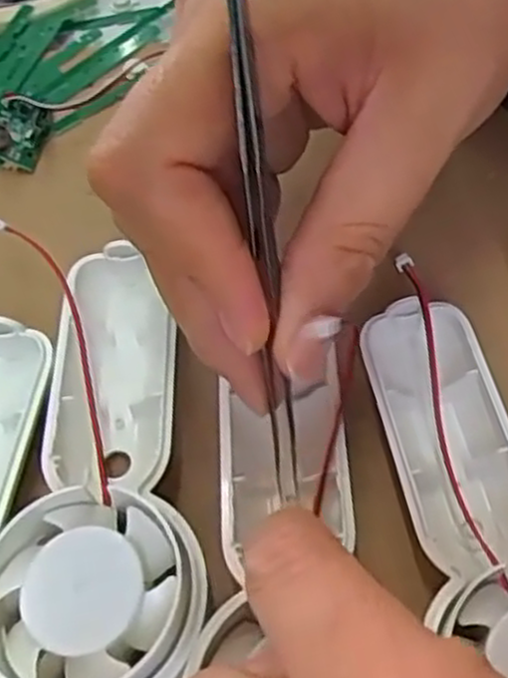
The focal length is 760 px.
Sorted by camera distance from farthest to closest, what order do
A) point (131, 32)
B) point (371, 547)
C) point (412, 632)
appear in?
point (131, 32), point (371, 547), point (412, 632)

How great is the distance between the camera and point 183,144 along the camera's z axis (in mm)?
130

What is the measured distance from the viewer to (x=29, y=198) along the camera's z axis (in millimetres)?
247

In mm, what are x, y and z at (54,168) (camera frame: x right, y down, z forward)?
(-65, -57, 250)

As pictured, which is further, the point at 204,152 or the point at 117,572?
the point at 117,572

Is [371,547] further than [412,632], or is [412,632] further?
[371,547]

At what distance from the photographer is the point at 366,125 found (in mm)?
150

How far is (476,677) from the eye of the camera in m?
0.106

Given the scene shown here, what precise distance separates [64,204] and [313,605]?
16.3cm

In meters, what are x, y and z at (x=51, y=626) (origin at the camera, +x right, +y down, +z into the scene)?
(-0.039, 0.056, 0.163)

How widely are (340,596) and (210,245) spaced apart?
0.063m

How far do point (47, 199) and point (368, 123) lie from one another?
0.432ft

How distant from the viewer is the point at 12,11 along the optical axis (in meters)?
0.286

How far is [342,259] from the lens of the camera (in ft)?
0.497

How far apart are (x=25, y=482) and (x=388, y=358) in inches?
3.73

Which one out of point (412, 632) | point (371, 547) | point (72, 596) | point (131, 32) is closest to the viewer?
point (412, 632)

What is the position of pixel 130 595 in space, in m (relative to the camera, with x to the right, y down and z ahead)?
(-0.024, 0.051, 0.166)

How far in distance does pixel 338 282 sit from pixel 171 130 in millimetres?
46

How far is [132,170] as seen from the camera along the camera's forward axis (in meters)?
0.130

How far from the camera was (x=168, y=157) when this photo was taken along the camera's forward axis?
130 millimetres

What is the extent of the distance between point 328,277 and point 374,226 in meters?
0.014

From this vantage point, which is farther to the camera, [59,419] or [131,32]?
[131,32]

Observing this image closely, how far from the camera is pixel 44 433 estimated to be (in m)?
0.193
